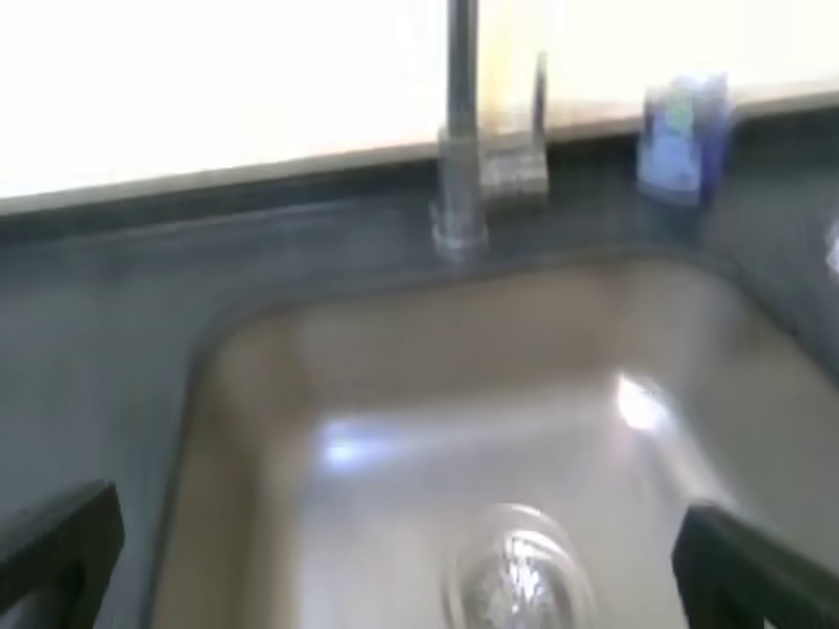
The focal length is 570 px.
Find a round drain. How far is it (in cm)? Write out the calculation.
Pixel: (514, 586)
Edge pixels: (448, 566), (577, 566)
Size in the image = 577 - 448 = 129 px
Physical size: about 10.2 cm
Distance from the camera = focal length * physical size / size in the image = 570 * 10.2 / 129 = 45.1 cm
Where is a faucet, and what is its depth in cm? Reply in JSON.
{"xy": [492, 163], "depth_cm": 47.7}
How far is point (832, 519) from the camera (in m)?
0.36
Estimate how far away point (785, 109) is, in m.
0.59
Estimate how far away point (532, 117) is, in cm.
50.0
